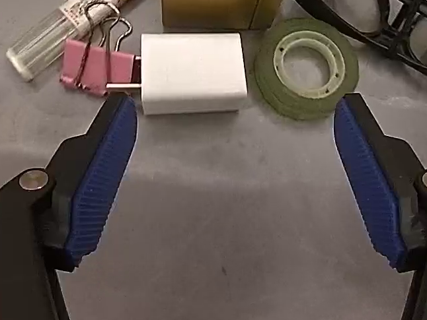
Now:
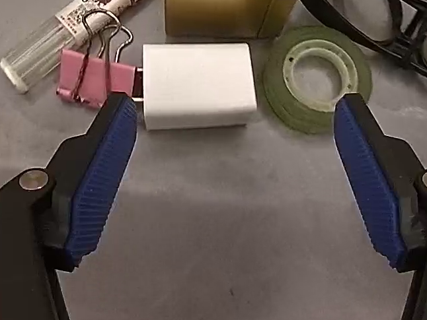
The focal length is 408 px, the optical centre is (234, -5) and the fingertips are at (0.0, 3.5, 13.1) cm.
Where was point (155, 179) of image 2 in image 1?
[152, 161]
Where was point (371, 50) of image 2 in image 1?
[358, 41]
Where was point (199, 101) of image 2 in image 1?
[194, 88]
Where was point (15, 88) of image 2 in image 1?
[21, 76]
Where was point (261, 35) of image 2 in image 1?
[252, 26]
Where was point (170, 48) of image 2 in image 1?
[167, 38]
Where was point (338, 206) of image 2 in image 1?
[327, 189]
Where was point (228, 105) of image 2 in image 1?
[220, 92]
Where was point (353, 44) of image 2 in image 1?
[341, 35]
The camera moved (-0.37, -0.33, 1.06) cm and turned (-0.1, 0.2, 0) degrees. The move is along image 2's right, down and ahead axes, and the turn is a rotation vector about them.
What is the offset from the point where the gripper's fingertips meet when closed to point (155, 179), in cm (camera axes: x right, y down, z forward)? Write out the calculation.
Same point in image 1: (152, 161)
Lens distortion: too large to triangulate
Estimated depth ≈ 14.6 cm
Right of the camera ≈ -3.1 cm
Down from the camera ≈ 7.2 cm
From the fingertips = (right, down, depth) − fingertips = (-3.1, 7.2, 14.6) − (0.0, 3.5, 13.1) = (-3.1, 3.7, 1.5) cm
If I closed now, would that point be between the fingertips? no
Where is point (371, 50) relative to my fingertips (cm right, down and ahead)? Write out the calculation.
Same point in image 1: (358, 41)
Lens distortion: too large to triangulate
Estimated depth ≈ 18.5 cm
Right of the camera ≈ 6.5 cm
Down from the camera ≈ 2.6 cm
From the fingertips = (right, down, depth) − fingertips = (6.5, 2.6, 18.5) − (0.0, 3.5, 13.1) = (6.5, -0.9, 5.4) cm
If I closed now, would that point be between the fingertips? no
